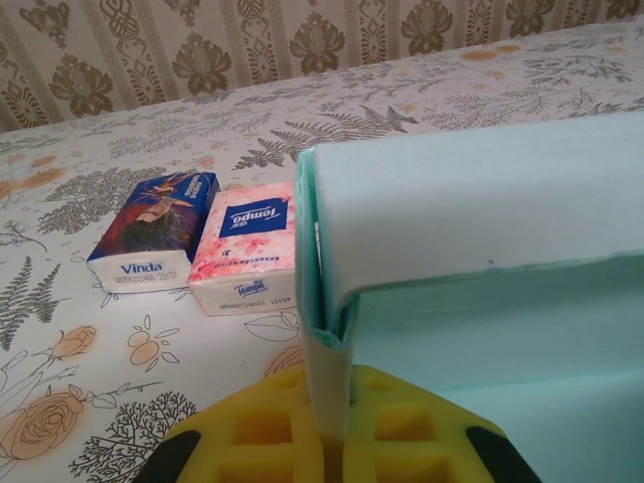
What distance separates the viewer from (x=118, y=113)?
43.5 cm

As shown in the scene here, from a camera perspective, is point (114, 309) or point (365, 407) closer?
point (365, 407)

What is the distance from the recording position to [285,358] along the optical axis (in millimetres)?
163

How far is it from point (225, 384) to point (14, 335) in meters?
0.119

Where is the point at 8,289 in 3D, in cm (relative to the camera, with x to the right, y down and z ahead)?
(-17.9, 2.7, 21.9)

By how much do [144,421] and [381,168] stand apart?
0.462 ft

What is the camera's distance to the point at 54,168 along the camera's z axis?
340mm

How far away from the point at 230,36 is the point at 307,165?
1.501ft

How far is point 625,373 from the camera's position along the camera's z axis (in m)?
0.135

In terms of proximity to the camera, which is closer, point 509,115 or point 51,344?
point 51,344

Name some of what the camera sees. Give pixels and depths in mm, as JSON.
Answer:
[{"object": "pink tissue pack", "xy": [247, 249], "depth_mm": 177}, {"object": "blue tissue pack", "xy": [153, 229], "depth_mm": 197}]

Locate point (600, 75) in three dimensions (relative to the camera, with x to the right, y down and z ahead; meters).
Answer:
(0.256, -0.155, 0.361)

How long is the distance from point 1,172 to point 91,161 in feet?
0.269

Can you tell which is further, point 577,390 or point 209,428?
point 577,390

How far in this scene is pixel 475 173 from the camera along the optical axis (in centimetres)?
6.1

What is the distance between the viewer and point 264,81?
491mm

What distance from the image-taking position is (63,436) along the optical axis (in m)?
0.148

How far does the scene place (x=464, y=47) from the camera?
0.476 metres
